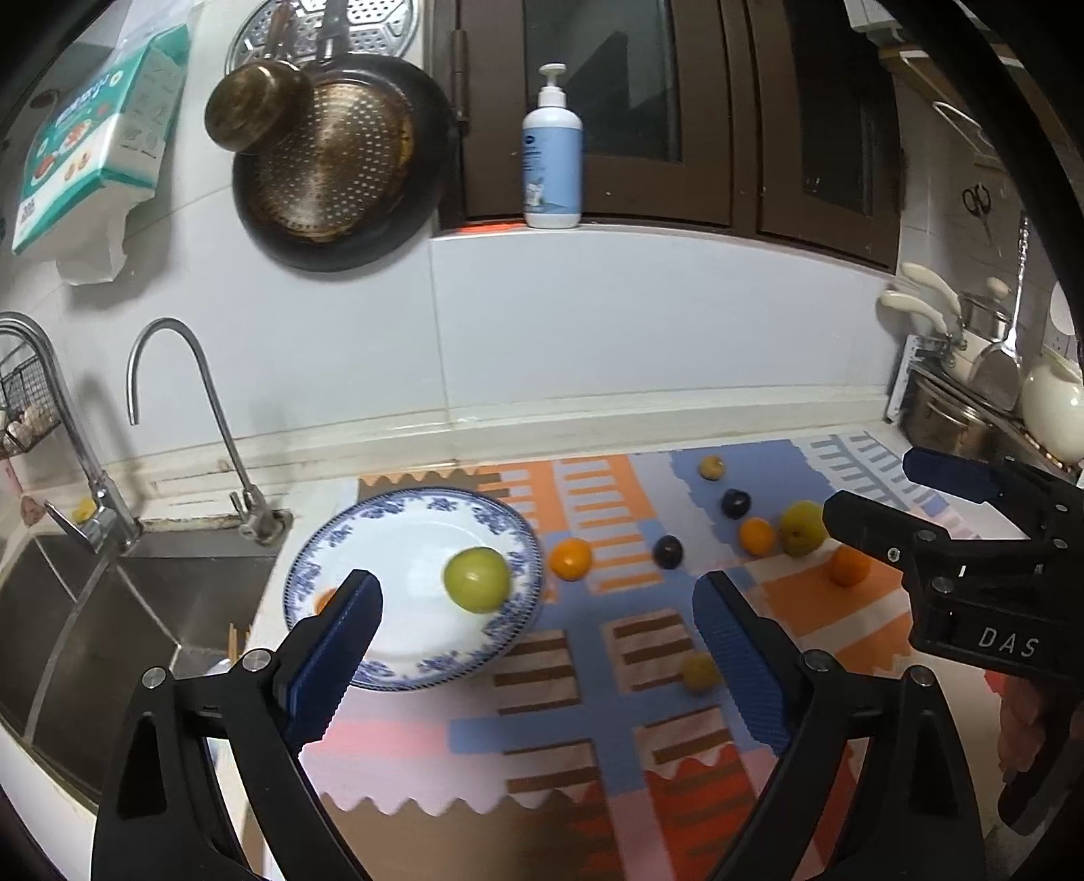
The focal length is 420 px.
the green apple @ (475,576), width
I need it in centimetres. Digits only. 5
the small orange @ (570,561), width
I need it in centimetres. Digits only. 3
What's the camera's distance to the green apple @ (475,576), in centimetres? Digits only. 27
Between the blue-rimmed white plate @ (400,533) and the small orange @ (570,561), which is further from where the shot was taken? blue-rimmed white plate
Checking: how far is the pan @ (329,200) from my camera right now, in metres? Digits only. 0.27
